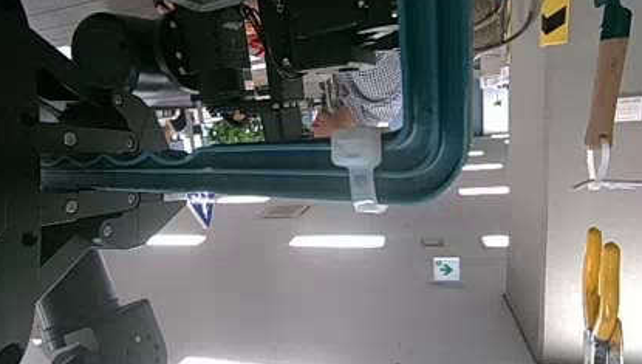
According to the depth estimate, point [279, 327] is 2.92 m from the camera.
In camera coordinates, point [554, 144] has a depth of 1.82 m.
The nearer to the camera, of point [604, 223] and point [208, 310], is point [604, 223].
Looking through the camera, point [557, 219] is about 1.89 m away.
